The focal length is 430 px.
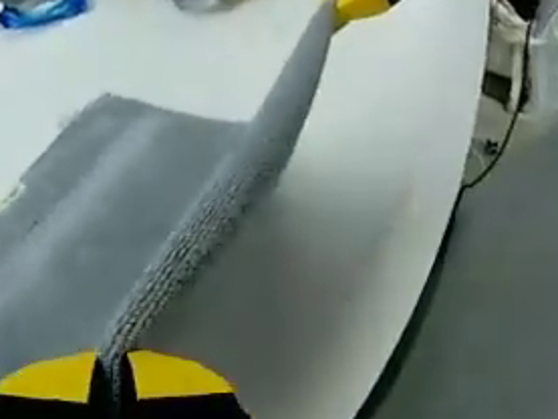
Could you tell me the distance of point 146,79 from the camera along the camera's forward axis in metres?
0.500

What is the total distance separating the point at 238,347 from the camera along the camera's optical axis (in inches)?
11.77

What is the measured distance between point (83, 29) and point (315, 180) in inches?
18.36

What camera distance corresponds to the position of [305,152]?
437 millimetres

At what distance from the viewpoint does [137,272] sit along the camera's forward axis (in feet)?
1.055

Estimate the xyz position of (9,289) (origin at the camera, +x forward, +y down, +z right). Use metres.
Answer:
(0.293, 0.071, -0.212)

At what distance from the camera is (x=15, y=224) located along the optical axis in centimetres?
33.3

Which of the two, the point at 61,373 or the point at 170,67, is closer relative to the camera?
the point at 61,373

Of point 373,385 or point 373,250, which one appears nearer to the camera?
point 373,385

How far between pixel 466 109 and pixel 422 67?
99 mm

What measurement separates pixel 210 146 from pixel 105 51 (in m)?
0.266

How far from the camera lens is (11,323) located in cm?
27.5

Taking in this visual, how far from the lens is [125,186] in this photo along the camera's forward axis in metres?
0.380

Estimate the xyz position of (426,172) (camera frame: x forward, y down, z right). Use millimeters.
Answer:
(437, -34, 160)

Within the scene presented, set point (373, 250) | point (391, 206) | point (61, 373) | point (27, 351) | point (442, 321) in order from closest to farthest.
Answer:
point (61, 373)
point (27, 351)
point (442, 321)
point (373, 250)
point (391, 206)

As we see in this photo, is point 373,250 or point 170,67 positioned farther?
point 170,67

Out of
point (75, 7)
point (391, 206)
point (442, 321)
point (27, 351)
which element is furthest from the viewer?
point (75, 7)

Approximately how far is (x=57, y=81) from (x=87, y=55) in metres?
0.071

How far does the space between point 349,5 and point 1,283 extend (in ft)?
1.152

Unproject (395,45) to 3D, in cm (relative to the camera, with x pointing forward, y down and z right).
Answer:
(61.2, -23.7, 19.5)

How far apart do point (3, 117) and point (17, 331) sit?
11.87 inches

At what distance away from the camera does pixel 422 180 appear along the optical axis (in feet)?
1.407

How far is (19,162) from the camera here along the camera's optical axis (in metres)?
0.389
